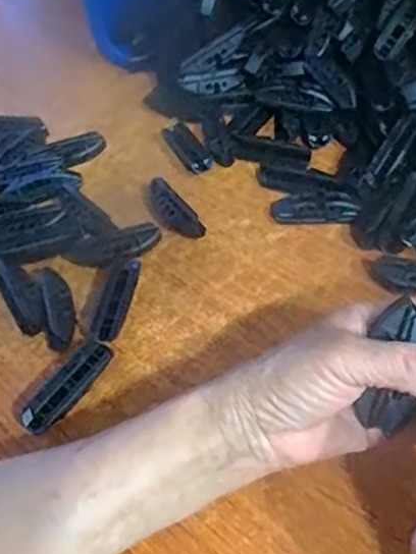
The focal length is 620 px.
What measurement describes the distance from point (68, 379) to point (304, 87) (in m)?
0.335

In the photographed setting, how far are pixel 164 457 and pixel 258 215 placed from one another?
0.246 metres

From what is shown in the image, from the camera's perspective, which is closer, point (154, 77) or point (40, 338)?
point (40, 338)

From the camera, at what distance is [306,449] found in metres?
0.324

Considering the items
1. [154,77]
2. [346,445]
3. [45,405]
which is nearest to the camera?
[346,445]

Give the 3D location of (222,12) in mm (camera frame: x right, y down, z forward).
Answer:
(15, -264, 611)

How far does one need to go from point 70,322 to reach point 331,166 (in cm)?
26.3

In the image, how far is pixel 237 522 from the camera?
35.2 centimetres

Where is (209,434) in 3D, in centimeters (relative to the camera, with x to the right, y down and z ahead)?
(0.1, 8.0, 31.9)

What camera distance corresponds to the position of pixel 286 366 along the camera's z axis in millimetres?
309

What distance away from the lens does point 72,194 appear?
0.519m

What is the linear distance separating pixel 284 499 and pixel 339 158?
305mm

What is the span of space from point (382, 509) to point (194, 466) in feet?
0.370

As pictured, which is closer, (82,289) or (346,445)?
(346,445)

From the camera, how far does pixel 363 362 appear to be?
11.62 inches

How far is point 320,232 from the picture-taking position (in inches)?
19.39

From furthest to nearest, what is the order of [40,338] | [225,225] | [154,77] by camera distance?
1. [154,77]
2. [225,225]
3. [40,338]

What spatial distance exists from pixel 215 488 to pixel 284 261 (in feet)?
0.656

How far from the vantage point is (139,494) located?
1.035 ft

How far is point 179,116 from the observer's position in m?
0.593

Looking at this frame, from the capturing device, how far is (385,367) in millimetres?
293

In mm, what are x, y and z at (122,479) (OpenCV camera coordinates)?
(-43, 102, 314)

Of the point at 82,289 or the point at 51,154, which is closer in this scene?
the point at 82,289
